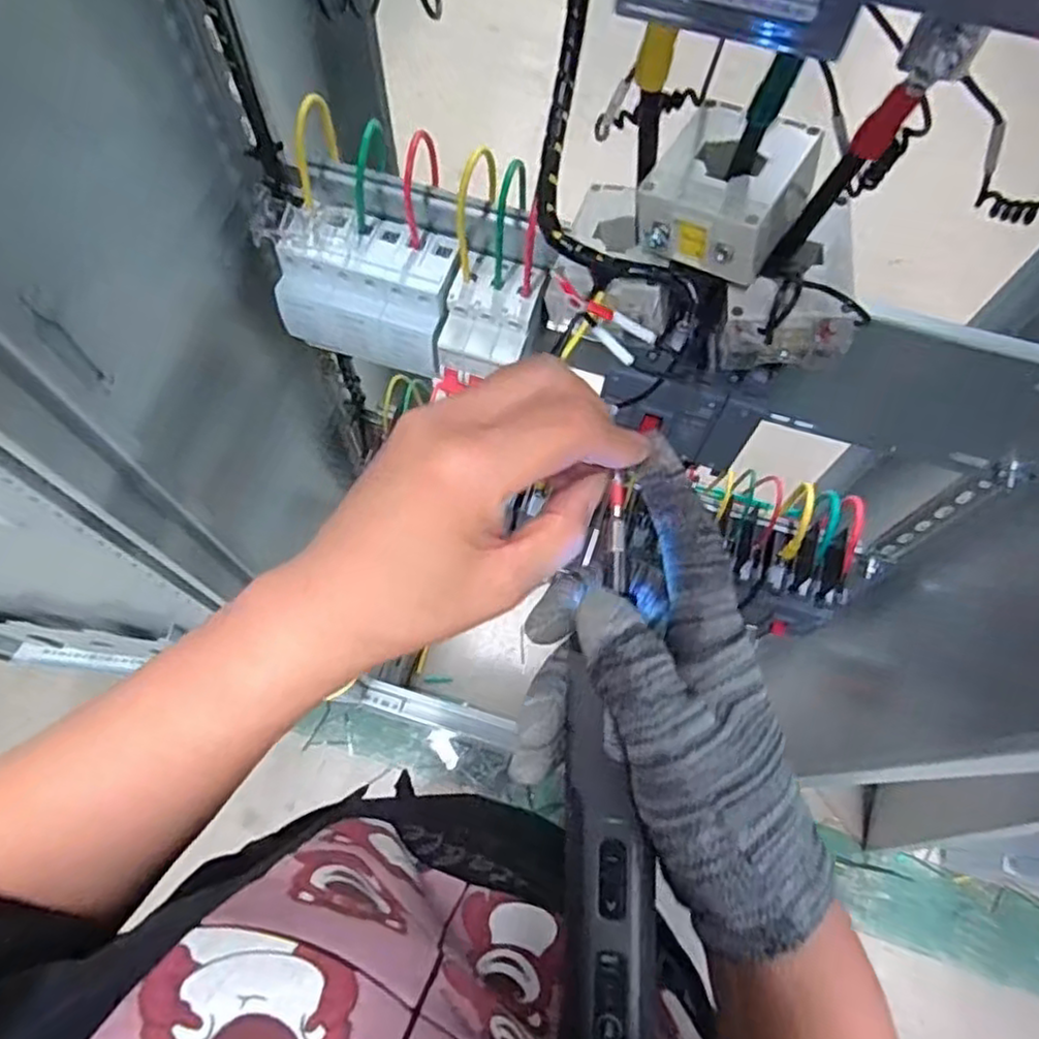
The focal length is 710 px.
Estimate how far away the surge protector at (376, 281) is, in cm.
48.0
